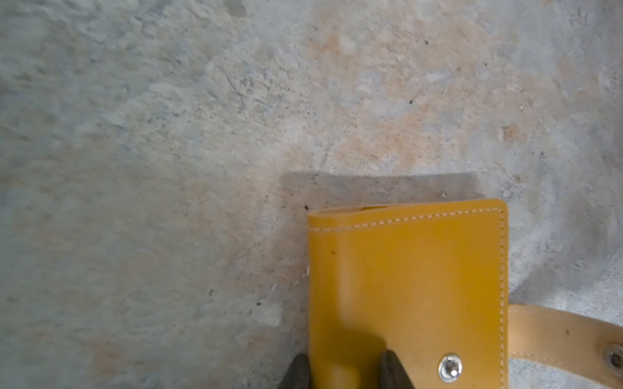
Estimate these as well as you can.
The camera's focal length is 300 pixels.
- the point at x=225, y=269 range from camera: 8.6 cm
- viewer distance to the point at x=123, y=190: 8.0 cm
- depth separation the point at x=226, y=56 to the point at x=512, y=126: 2.9 cm
